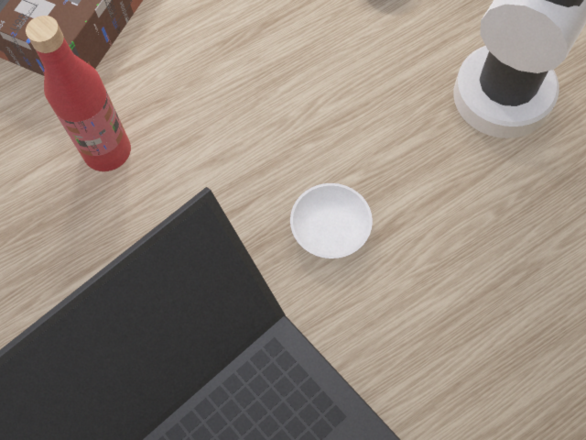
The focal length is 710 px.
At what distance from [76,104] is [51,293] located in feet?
0.717

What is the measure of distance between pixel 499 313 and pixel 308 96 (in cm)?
34.8

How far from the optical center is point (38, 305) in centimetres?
78.7

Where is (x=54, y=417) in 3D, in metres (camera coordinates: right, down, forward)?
(-0.217, 0.180, 0.640)

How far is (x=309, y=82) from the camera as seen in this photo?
35.32 inches

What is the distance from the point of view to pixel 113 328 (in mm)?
639

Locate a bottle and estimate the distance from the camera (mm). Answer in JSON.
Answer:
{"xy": [79, 98], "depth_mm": 719}

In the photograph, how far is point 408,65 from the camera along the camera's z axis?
0.904 metres

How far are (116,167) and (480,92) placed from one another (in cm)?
44.5

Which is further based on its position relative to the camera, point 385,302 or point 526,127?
point 526,127

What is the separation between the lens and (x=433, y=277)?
79.1 cm

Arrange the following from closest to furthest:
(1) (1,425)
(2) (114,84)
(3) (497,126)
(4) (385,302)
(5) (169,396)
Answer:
(1) (1,425)
(5) (169,396)
(4) (385,302)
(3) (497,126)
(2) (114,84)

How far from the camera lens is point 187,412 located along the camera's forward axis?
725 mm

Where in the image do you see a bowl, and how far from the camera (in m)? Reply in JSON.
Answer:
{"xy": [330, 220], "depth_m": 0.817}

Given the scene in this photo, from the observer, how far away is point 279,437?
0.713 metres

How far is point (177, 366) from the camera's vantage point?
70.2 centimetres

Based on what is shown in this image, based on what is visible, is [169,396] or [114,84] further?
[114,84]

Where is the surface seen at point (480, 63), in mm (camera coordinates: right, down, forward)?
(227, -189, 861)

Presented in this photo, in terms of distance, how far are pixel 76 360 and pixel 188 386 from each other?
0.441 ft
